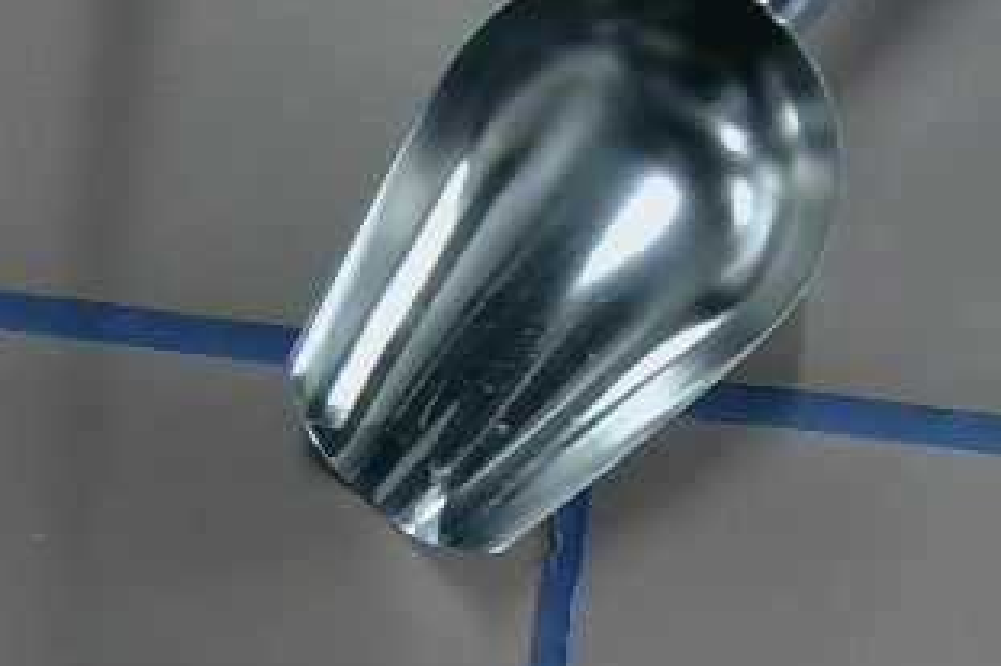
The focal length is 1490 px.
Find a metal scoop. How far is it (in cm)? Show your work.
Position in the image: (600, 213)
Edge pixels: (474, 39), (829, 229)
Apparent span = √((829 − 474)² + (229 − 39)²) = 403 px
Physical span ≈ 9.2 cm
Depth = focal length × physical span / apparent span = 1490 × 9.2 / 403 = 34.0 cm
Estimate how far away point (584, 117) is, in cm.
34.9
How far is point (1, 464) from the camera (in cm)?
37.9
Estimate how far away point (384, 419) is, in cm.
36.2
